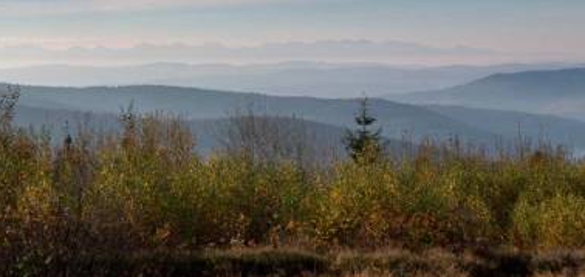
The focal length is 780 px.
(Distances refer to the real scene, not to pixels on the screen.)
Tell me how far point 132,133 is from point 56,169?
695cm

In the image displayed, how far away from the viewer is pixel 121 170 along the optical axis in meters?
24.3

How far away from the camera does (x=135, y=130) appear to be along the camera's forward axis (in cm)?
3124

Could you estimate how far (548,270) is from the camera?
19.7 metres

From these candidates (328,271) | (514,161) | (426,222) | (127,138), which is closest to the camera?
(328,271)

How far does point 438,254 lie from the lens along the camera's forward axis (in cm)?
2054

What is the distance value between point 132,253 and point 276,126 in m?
27.3

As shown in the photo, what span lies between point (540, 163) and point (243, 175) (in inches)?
661

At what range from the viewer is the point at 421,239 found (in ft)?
81.4

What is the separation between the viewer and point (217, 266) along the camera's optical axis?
18.7 metres

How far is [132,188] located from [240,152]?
19.0 feet

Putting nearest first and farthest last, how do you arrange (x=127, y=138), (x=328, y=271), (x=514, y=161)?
(x=328, y=271) < (x=127, y=138) < (x=514, y=161)

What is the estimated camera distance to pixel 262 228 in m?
25.3

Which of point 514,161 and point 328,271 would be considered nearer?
point 328,271

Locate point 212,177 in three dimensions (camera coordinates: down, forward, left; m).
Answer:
(1.19, 24.13, 2.45)

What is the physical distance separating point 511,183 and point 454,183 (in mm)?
6845

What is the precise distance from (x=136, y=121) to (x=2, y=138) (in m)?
9.13

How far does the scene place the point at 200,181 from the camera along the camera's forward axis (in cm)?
2366

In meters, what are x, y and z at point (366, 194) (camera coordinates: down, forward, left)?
(1.80, 25.31, -2.37)

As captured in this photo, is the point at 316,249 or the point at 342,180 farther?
the point at 342,180

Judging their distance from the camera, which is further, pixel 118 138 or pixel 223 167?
pixel 118 138

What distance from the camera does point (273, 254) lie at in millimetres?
20314

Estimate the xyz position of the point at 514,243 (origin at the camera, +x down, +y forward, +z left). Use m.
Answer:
(3.68, 27.46, -7.76)
